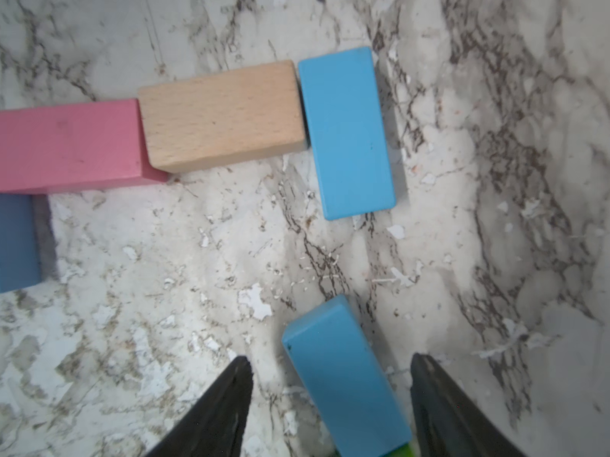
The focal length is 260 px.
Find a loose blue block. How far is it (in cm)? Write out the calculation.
Location: (342, 371)
Edge pixels: (316, 406), (383, 372)
Size in pixels = √((383 - 316)² + (406 - 372)²) = 75 px
Real size ≈ 2.9 cm
Depth = focal length · real size / size in pixels = 260 · 2.9 / 75 = 10.1 cm
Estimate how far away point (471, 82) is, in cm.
11.1
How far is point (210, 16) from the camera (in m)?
0.110
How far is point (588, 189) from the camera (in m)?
0.112
